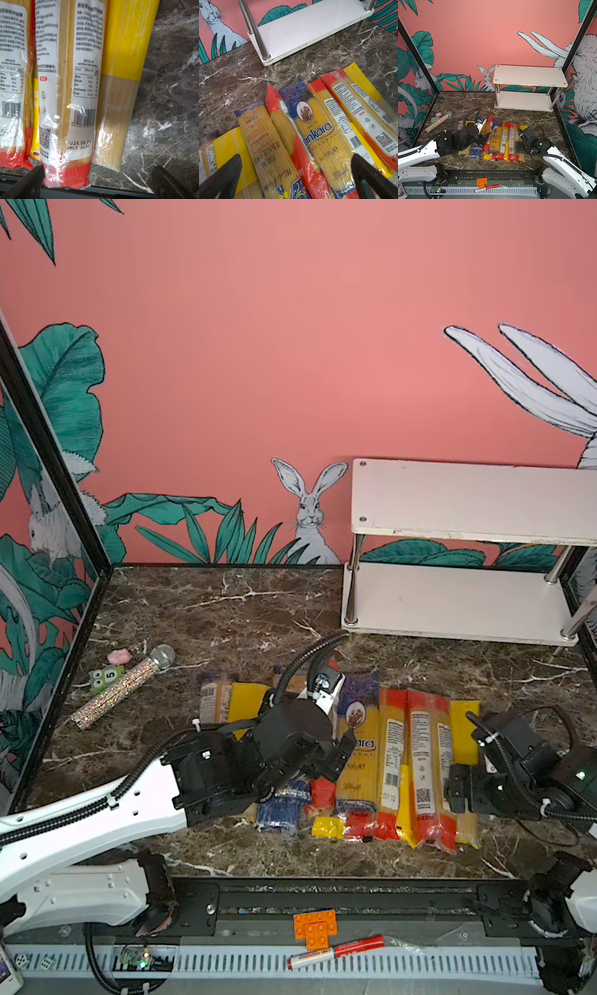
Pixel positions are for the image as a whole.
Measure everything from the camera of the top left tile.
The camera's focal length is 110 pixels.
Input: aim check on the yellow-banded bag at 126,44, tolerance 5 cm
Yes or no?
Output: no
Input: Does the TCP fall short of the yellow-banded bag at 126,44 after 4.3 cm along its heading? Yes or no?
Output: yes
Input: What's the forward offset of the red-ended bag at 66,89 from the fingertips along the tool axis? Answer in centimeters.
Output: 6.0 cm
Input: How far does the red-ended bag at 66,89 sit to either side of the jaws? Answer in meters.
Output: 0.033 m to the left
